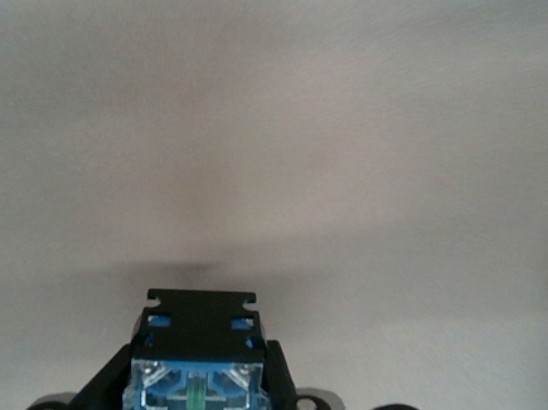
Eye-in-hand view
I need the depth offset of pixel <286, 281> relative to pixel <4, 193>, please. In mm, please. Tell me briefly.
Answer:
Looks like 30 mm.
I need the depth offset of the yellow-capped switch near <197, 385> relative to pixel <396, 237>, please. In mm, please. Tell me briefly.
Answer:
Looks like -51 mm.
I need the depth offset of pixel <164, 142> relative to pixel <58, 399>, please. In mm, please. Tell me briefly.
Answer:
Looks like 27 mm.
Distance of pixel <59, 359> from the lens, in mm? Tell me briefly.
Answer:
I'd say 182 mm.
